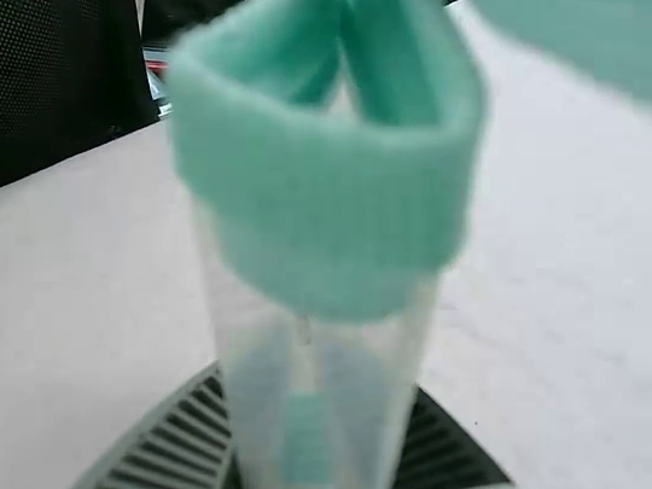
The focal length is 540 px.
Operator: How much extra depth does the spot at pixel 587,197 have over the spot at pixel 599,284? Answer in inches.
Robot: Approximately 1.8 in.
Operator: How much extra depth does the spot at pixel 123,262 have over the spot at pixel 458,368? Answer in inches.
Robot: Approximately 2.4 in.
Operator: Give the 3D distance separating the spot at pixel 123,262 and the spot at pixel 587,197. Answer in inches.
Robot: Approximately 11.0 in.
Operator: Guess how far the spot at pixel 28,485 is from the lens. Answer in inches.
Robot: Approximately 9.1 in.
